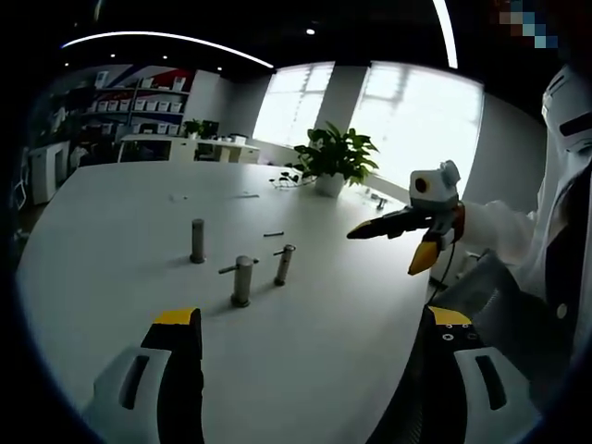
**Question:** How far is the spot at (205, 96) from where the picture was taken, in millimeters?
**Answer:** About 3902 mm

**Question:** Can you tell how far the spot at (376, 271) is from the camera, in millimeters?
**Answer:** About 399 mm

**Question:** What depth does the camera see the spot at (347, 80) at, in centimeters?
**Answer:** About 239.7 cm

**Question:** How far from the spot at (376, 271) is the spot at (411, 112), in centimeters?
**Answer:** About 253.5 cm

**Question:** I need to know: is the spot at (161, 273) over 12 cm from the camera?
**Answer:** Yes

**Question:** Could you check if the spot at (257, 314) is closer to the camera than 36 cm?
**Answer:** Yes

